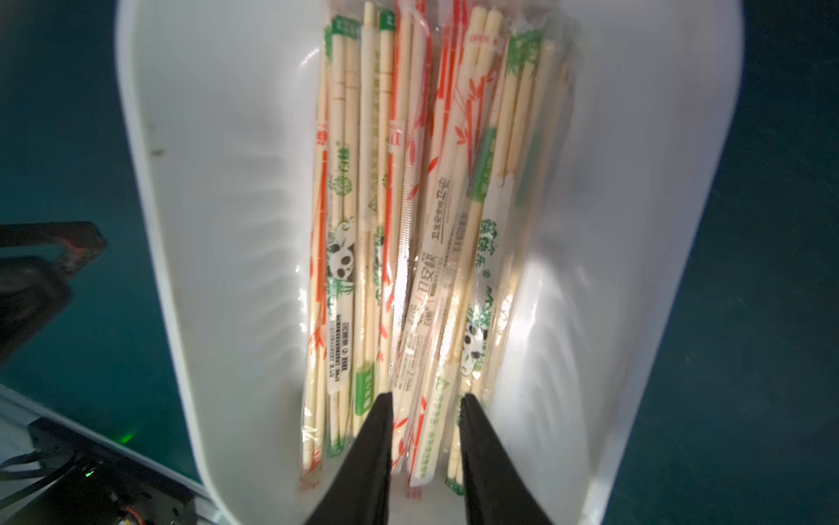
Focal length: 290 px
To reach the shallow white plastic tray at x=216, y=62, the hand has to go left.
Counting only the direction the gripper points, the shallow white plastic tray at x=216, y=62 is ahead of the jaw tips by 6 cm.
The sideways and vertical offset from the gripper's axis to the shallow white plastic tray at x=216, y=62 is 8 cm to the left and 10 cm up.
